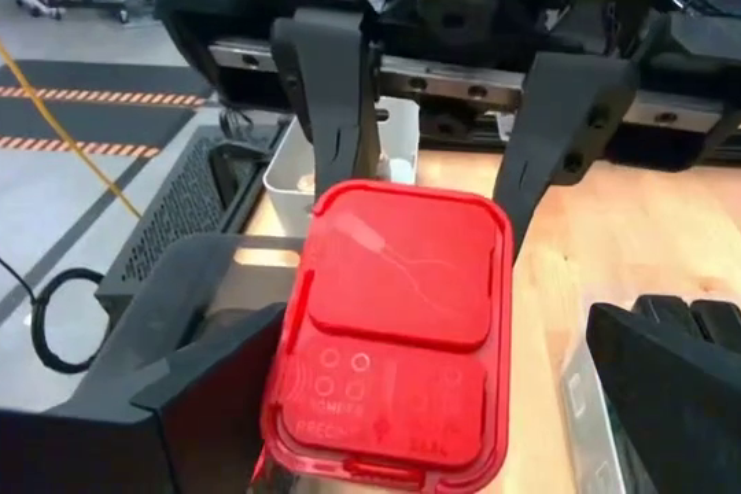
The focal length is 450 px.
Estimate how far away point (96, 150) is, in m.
2.17
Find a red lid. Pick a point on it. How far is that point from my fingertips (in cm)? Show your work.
Where the fingertips would meet: pixel (441, 329), depth ≈ 11.0 cm
Red lid: pixel (397, 330), depth ≈ 8.6 cm
Forward = object depth - fingertip depth = 8.6 - 11.0 = -2.4 cm
Right of the fingertips ≈ -1.1 cm
Down from the fingertips ≈ -0.4 cm
Total distance = √(forward² + right² + down²) = √((-2.4)² + (-1.1)² + (-0.4)²) = 2.7 cm
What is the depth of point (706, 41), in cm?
11.8
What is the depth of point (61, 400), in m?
1.21
